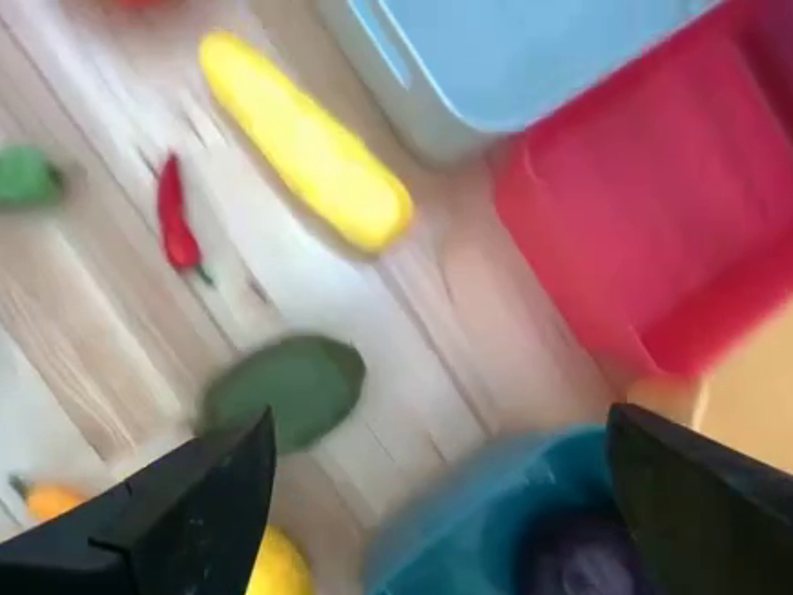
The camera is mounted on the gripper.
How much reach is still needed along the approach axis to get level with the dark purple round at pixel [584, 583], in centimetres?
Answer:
10.4cm.
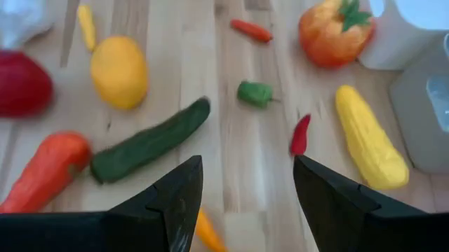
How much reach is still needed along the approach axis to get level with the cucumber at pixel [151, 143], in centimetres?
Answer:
10.0cm.
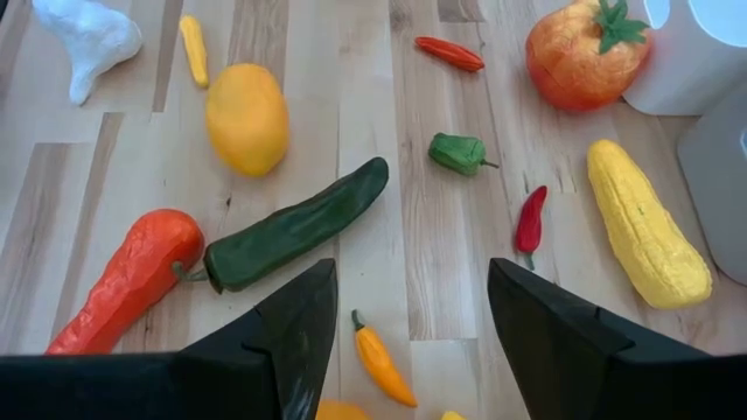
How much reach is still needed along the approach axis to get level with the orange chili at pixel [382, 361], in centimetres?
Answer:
8.2cm.
